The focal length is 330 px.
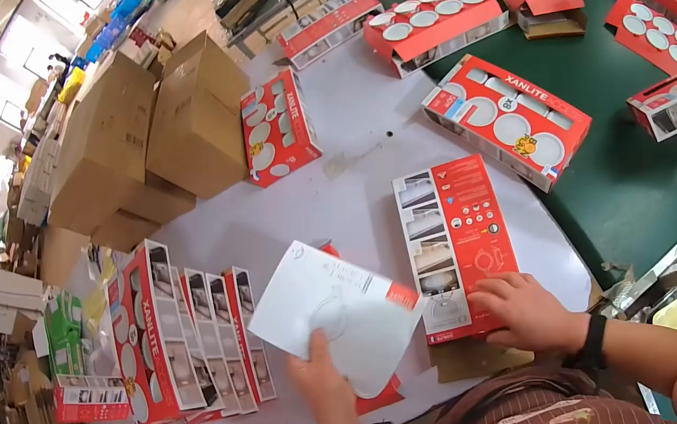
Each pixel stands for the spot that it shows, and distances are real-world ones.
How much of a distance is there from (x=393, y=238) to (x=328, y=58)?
1.994 feet

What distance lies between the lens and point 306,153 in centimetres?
79.3

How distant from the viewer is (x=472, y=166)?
1.891 feet

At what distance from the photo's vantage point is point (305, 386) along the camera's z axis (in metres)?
0.374

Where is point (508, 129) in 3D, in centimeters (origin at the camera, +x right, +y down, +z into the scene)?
(32.2, -16.8, 57.0)

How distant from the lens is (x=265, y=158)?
0.811m

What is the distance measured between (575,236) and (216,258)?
2.923 ft

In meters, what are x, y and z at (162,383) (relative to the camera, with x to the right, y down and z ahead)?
(-0.296, 0.262, 0.429)

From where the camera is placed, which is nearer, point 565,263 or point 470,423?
point 470,423

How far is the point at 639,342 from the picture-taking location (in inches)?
9.15

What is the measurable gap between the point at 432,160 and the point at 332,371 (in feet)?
1.604

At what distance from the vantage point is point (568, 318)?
12.46 inches

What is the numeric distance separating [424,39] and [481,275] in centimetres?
56.2

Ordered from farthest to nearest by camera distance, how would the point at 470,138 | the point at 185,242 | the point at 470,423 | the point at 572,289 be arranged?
1. the point at 185,242
2. the point at 470,138
3. the point at 572,289
4. the point at 470,423

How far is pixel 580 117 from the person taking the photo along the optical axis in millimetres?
512

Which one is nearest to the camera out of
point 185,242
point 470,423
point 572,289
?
point 470,423

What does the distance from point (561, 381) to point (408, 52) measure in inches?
28.82

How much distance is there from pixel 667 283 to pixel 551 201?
0.303 metres

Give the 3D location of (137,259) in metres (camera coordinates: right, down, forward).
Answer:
(-0.383, 0.077, 0.540)

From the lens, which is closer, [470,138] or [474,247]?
[474,247]

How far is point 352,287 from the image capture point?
0.429 meters

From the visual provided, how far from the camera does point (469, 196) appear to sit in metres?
0.563
